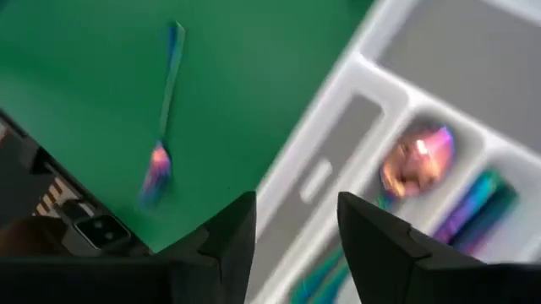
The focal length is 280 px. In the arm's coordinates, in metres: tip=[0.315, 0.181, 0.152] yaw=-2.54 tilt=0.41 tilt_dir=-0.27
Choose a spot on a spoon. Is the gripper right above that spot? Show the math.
Spoon: at (416, 160)
Spot straight below the gripper: (326, 165)
Gap right in the picture ≈ 0.069 m
Gap up in the picture ≈ 0.009 m
Picture right, in the arm's axes = (cos(yaw), sin(yaw)) = (cos(-2.54), sin(-2.54)) = (-0.824, -0.566)
Picture up, in the arm's axes = (-sin(yaw), cos(yaw)) = (0.566, -0.824)
Move = gap right · picture right + gap up · picture up = 0.069 · (-0.824, -0.566) + 0.009 · (0.566, -0.824) = (-0.052, -0.046) m
Target = tip + move = (0.315, 0.181) + (-0.052, -0.046) = (0.263, 0.135) m
Length of the move = √((-0.052)² + (-0.046)²) = 0.069 m
Lined up (within 0.02 m)? 0.069 ≥ 0.02, so no
